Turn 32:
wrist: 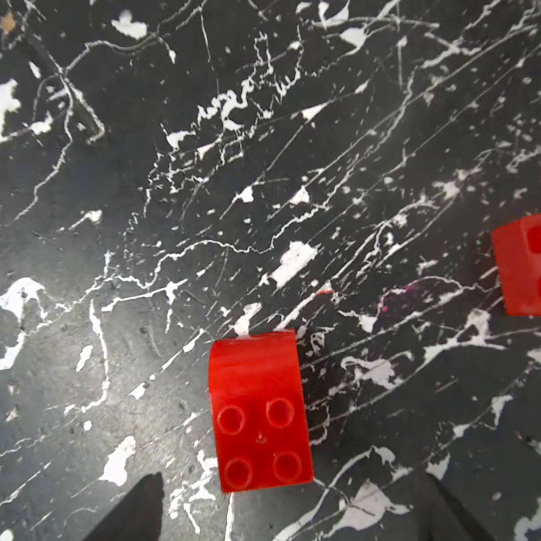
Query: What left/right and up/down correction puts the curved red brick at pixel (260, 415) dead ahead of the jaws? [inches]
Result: 0.3 to the left and 0.7 up
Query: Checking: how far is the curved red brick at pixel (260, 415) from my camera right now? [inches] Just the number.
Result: 3.8
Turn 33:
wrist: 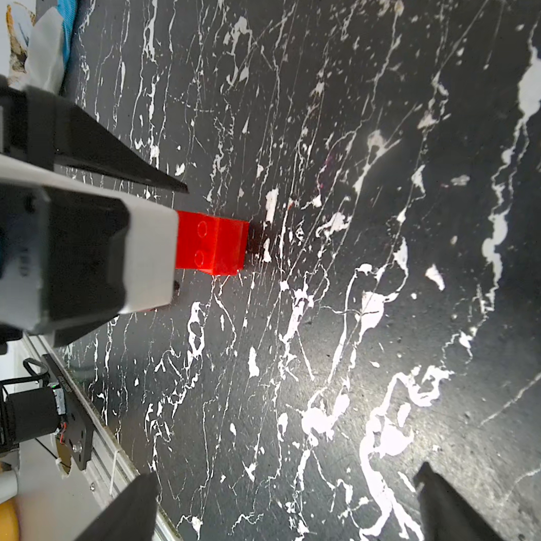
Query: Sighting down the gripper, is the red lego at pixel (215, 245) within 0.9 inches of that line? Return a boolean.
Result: False
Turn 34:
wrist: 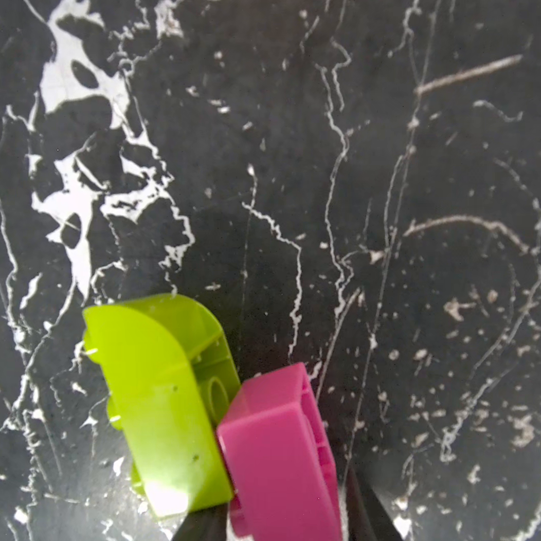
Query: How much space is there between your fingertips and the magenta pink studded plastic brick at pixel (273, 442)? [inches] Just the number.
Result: 1.3
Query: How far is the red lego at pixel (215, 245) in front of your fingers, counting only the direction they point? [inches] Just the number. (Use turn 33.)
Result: 5.2
